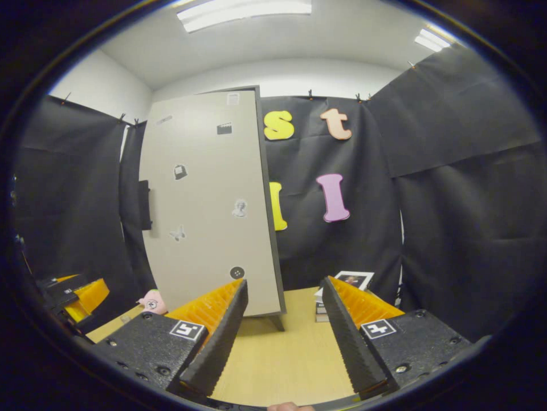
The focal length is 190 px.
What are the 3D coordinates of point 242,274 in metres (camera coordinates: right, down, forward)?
(-0.064, 0.157, 0.339)

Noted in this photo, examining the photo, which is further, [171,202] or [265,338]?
[265,338]

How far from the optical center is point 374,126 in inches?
39.92

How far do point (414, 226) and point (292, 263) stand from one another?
0.78 meters

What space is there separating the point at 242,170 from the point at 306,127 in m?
0.94

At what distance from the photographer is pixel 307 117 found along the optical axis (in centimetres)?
110.9

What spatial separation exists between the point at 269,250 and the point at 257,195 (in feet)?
0.42

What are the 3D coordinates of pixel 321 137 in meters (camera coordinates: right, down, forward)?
(0.301, -0.488, 1.056)

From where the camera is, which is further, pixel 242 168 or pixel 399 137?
pixel 399 137

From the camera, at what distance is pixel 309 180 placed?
1.05 metres

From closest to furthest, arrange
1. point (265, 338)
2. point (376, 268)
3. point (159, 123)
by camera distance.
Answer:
point (159, 123) → point (265, 338) → point (376, 268)

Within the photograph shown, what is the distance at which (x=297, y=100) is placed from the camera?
1107mm

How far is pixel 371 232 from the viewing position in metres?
0.97

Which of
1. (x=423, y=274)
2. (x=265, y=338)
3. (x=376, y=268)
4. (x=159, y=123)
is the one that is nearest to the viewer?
(x=159, y=123)

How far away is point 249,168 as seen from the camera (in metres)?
0.36

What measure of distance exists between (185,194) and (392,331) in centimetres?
37.5

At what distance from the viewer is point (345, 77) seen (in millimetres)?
1118

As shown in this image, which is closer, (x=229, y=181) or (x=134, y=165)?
(x=229, y=181)

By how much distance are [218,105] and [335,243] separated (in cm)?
95.9

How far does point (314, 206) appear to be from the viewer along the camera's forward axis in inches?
40.31

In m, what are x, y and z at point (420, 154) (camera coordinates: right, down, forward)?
(0.799, -0.323, 0.719)

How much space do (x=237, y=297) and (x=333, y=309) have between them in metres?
0.07

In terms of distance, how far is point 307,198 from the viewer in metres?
1.03
